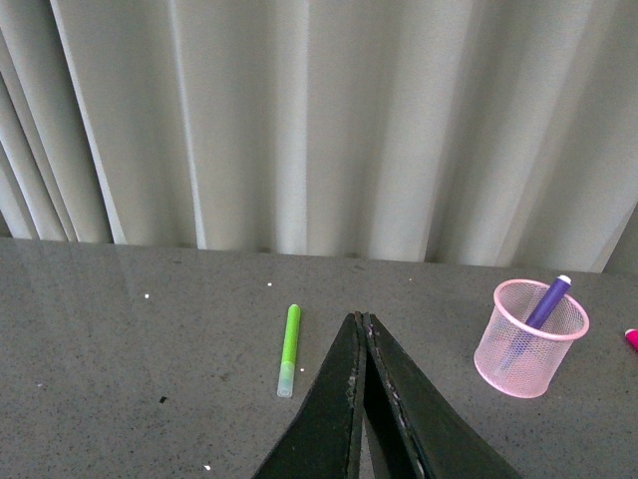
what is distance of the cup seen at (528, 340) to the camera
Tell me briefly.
From the viewpoint of this photo, the cup seen at (528, 340) is 38.0 centimetres away.

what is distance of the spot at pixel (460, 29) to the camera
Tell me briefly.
From the viewpoint of this photo, the spot at pixel (460, 29) is 45.4 centimetres away.

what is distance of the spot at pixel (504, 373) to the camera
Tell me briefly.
From the viewpoint of this photo, the spot at pixel (504, 373) is 41.7 centimetres away.

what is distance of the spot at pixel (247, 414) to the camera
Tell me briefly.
From the viewpoint of this photo, the spot at pixel (247, 414) is 38.7 centimetres away.

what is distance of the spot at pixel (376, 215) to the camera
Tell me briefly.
From the viewpoint of this photo, the spot at pixel (376, 215) is 62.7 centimetres away.

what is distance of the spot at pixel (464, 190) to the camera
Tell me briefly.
From the viewpoint of this photo, the spot at pixel (464, 190) is 62.0 centimetres away.

